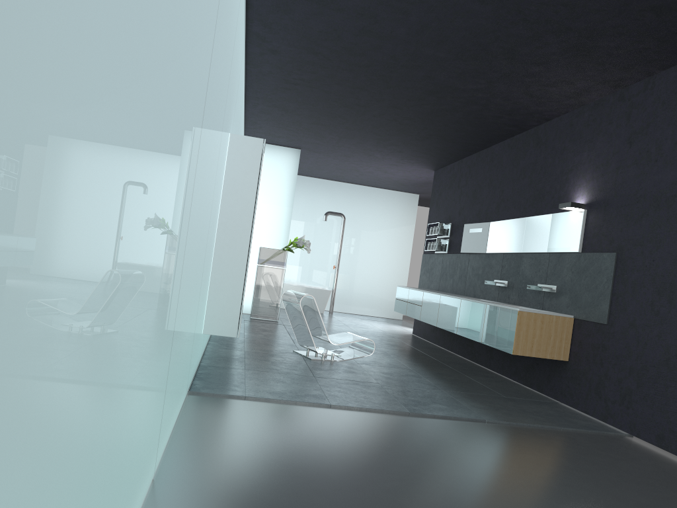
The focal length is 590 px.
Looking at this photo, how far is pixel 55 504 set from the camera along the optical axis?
1237 millimetres

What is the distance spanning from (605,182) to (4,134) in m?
7.16

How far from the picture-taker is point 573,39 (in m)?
5.71

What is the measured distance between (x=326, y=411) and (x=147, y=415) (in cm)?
288

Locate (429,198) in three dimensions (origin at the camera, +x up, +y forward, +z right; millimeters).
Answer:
(2103, 18132, 2812)

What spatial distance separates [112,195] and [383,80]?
679cm

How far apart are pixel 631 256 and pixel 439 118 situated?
12.8 feet

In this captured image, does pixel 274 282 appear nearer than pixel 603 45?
No

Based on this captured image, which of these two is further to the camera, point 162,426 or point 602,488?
point 602,488

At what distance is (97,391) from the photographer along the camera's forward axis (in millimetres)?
1500

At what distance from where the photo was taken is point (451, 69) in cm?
696

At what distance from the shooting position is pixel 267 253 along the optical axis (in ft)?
39.9

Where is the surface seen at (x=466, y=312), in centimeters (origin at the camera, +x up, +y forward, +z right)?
(-67, 859, 188)

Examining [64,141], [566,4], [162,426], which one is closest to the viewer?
[64,141]

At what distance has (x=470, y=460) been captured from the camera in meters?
4.37

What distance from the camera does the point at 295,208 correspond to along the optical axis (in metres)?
16.9

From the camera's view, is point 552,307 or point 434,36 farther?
point 552,307

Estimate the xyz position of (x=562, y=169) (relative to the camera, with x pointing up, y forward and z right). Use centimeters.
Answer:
(132, 790, 303)

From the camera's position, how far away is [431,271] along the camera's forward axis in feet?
41.7

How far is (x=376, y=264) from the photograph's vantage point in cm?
1726

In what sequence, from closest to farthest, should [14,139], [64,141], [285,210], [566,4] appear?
[14,139] < [64,141] < [566,4] < [285,210]

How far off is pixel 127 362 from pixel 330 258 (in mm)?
15177

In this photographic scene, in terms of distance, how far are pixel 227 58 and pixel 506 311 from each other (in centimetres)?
464
